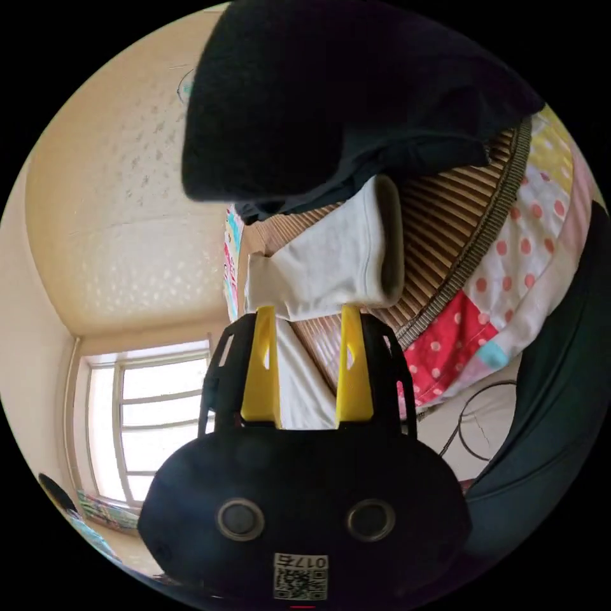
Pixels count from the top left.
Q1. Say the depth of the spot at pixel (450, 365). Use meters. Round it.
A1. approximately 0.12 meters

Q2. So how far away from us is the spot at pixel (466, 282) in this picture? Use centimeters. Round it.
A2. approximately 10 centimeters

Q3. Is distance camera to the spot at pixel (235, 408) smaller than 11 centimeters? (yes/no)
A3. yes

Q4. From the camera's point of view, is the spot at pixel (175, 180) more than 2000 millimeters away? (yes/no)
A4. no

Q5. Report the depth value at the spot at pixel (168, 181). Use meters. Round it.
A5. approximately 0.90 meters

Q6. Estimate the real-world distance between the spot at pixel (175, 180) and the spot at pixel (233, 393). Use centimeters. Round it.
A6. approximately 166 centimeters

